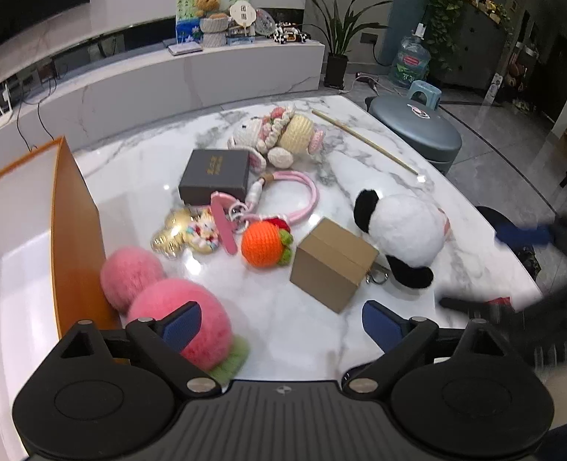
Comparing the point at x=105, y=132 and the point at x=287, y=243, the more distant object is the point at x=105, y=132.
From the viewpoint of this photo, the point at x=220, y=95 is 127.4cm away.
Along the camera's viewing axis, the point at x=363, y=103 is 150.8cm out.
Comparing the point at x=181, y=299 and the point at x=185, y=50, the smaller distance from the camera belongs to the point at x=181, y=299.
